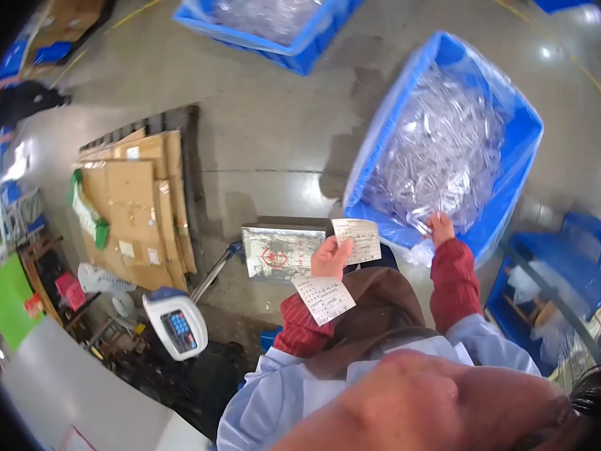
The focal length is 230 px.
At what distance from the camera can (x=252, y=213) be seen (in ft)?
3.840

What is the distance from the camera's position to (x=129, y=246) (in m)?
1.104

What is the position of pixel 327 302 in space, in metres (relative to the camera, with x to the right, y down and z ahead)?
(0.043, 0.124, 0.355)

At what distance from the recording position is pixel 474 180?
716 millimetres

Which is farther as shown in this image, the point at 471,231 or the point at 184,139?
the point at 184,139

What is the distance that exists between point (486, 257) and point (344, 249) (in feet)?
2.441

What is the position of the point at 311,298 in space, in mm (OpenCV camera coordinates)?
(16, 117, 357)

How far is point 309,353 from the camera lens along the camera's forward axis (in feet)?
1.149

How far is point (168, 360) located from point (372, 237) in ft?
5.662

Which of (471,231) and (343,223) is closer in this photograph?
(343,223)

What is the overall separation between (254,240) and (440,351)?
1023 millimetres

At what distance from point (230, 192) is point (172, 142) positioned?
411mm

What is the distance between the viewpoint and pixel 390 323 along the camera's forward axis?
464 millimetres

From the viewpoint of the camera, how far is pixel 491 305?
1.178 metres

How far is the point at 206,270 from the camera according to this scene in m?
1.324

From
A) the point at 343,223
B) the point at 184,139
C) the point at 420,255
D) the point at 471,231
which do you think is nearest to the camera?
the point at 343,223

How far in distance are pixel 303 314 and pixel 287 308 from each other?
0.029 metres

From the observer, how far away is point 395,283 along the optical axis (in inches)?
22.57

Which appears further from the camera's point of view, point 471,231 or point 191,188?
point 191,188

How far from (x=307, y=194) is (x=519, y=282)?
1277mm

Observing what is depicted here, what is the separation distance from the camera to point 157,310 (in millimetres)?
557

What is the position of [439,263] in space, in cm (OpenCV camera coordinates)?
(30.8, 8.4, 44.1)

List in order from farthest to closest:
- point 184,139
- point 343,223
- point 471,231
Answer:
point 184,139, point 471,231, point 343,223
